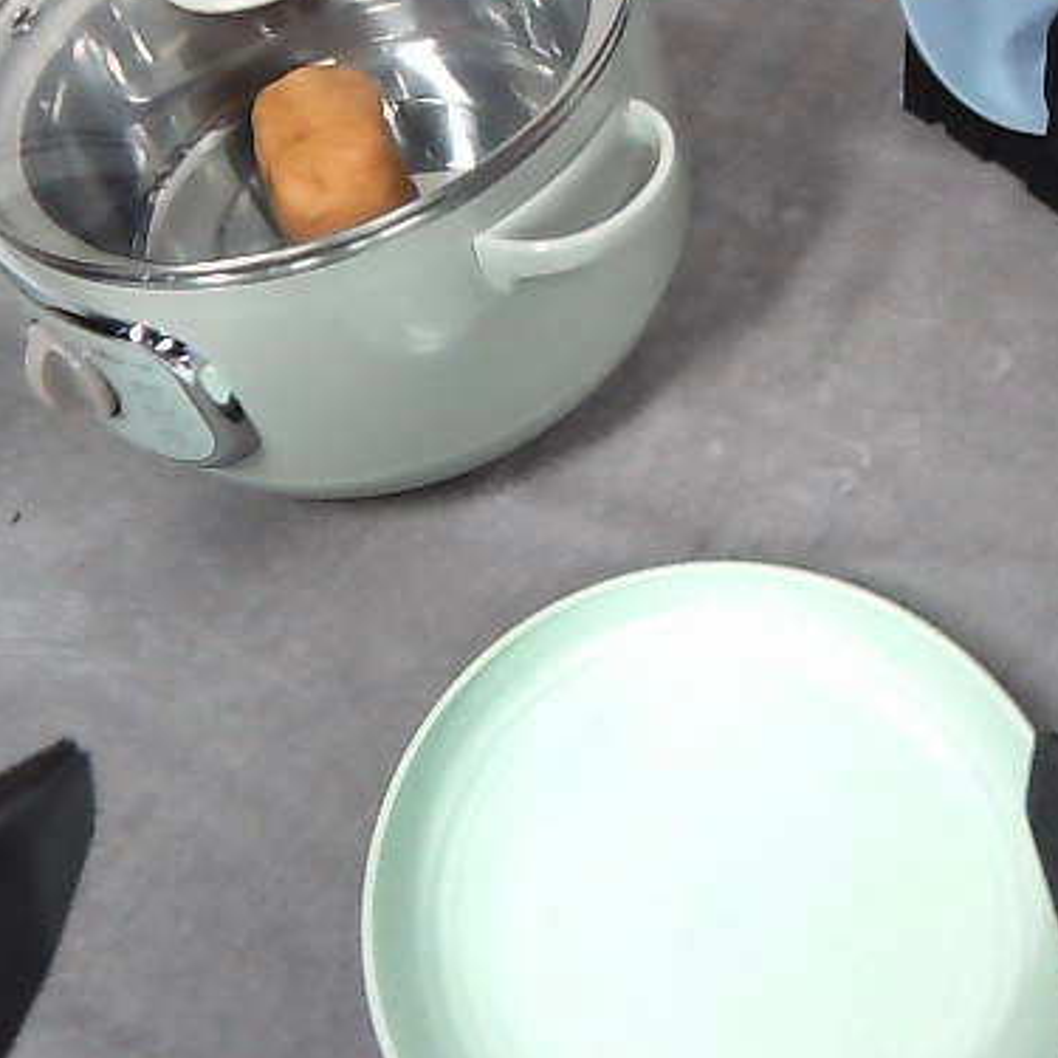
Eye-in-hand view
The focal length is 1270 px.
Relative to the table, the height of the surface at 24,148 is 12 cm.
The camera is 38 cm above the table.
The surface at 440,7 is 8 cm above the table.
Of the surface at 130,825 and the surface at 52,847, the surface at 52,847 is higher.
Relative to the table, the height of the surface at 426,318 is 10 cm.
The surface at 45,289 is 12 cm above the table.
